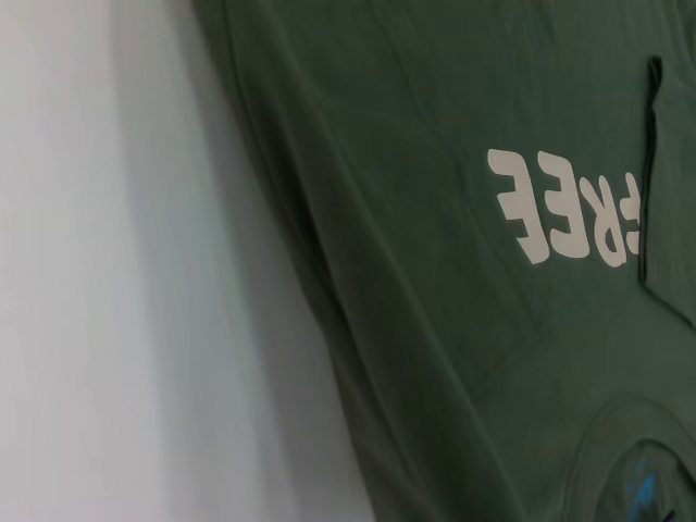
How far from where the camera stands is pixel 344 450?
0.686ft

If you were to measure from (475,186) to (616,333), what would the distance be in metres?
0.118

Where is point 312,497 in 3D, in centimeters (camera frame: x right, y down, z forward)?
(-0.8, 6.9, 19.7)

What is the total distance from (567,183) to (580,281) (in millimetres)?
51

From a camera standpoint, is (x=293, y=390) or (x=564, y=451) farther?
(x=564, y=451)

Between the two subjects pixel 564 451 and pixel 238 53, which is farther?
pixel 564 451

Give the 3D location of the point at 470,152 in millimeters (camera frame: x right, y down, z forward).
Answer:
(56, -49, 288)

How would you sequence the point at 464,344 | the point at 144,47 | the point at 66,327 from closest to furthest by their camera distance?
the point at 66,327 → the point at 144,47 → the point at 464,344

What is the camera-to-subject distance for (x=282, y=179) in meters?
0.204

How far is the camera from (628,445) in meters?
0.315

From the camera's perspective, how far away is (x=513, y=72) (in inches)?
12.91

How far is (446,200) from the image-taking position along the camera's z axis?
10.57 inches

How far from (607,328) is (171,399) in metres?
0.236

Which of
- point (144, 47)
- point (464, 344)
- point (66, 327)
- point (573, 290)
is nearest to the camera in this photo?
point (66, 327)

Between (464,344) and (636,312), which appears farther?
(636,312)

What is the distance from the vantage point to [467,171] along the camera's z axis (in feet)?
0.928

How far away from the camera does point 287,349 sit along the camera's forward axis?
0.204 meters

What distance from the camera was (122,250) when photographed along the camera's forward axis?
17.5 centimetres

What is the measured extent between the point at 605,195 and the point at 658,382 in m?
0.104

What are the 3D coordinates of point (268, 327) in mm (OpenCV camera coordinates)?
(-22, 19, 201)

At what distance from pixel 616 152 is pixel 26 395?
340 mm

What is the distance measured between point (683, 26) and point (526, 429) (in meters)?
0.391

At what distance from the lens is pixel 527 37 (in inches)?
13.57
